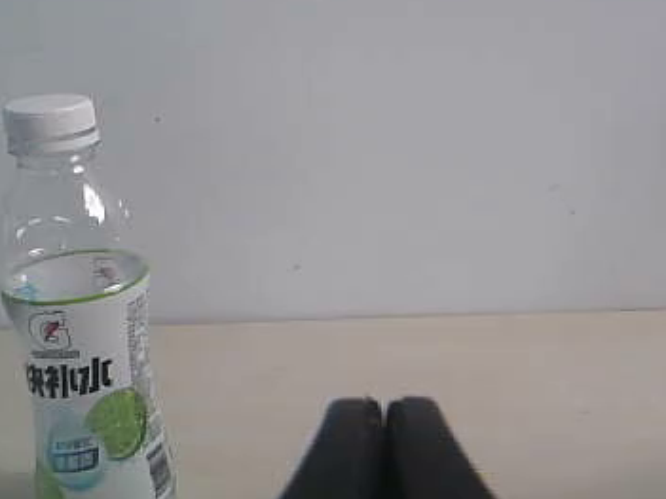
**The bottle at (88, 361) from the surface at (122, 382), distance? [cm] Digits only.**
2.5

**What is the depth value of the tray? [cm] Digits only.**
not found

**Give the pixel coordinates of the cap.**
(52, 126)

